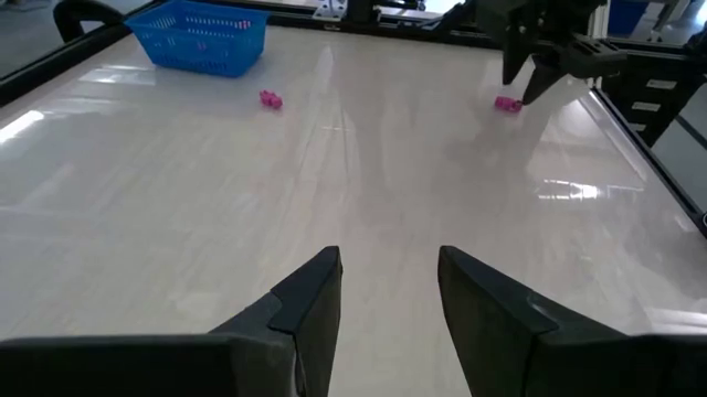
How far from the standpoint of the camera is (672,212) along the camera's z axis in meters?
0.362

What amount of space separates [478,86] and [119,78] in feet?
1.730

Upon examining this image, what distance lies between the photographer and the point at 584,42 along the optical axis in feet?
1.110

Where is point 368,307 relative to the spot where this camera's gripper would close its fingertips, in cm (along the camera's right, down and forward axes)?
(-0.2, 5.6, 14.5)

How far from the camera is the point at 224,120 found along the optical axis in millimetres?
429

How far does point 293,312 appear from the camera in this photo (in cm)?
6.6

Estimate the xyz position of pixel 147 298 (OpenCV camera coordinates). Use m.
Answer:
(-0.146, 0.067, 0.247)

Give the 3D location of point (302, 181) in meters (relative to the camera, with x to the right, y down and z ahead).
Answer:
(-0.054, -0.020, 0.354)

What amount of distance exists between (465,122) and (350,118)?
152 mm

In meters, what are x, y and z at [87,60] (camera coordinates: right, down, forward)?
(-0.405, -0.214, 0.532)

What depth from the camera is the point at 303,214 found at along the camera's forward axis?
0.321m

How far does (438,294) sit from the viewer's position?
26.7 centimetres

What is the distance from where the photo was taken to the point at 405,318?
0.823 feet

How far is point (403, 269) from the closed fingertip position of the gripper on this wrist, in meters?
0.179

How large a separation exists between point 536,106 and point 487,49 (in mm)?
237

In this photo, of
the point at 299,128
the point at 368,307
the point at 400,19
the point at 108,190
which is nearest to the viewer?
the point at 368,307

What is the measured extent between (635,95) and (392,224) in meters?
0.765

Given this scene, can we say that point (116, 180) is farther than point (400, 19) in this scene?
No

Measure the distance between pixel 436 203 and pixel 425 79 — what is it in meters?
0.295

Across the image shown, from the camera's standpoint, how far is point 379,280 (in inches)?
10.74

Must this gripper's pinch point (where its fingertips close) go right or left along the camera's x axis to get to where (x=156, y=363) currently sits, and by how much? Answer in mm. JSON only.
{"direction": "left", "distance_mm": 30}

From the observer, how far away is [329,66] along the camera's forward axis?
573 mm

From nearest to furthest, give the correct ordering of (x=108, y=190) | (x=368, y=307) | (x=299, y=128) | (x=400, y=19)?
(x=368, y=307) < (x=108, y=190) < (x=299, y=128) < (x=400, y=19)

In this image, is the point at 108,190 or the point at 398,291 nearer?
the point at 398,291

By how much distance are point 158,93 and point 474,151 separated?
41.3cm

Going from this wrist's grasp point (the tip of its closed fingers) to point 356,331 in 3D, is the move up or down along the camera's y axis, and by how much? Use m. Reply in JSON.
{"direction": "down", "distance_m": 0.068}

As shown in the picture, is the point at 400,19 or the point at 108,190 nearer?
the point at 108,190
